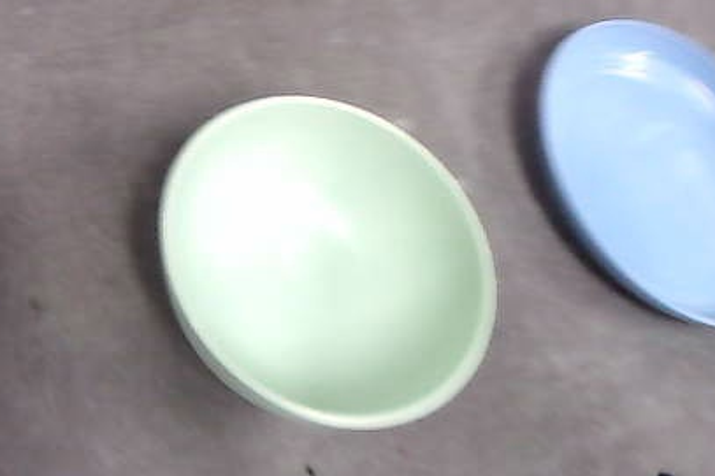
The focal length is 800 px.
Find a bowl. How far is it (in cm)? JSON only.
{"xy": [329, 259], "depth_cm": 35.5}
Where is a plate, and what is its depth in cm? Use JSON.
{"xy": [677, 171], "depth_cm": 49.9}
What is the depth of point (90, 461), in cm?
29.3
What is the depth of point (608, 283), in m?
0.443
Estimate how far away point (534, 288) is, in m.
0.418
